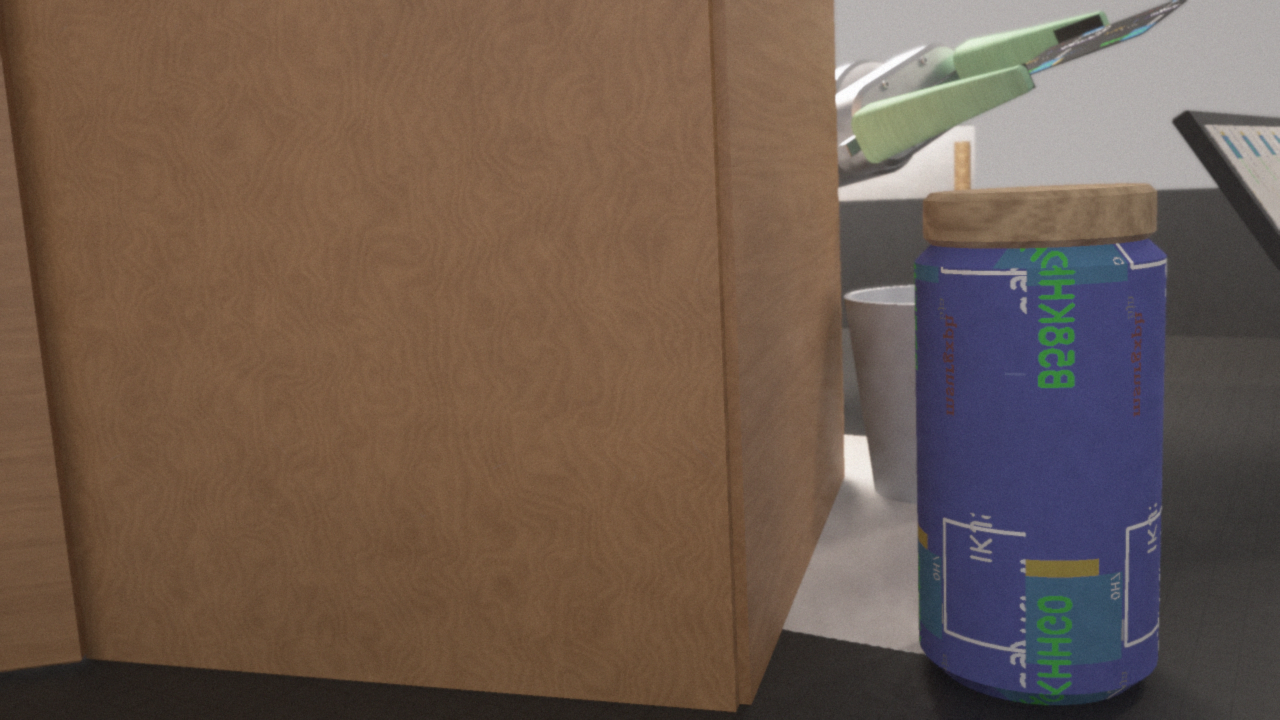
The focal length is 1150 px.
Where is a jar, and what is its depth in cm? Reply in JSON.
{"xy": [1040, 438], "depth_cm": 31.0}
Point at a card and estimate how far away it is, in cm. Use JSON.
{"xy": [1102, 37], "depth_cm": 56.1}
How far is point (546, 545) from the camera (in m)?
0.34
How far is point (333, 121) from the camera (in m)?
0.34
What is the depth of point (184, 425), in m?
0.37
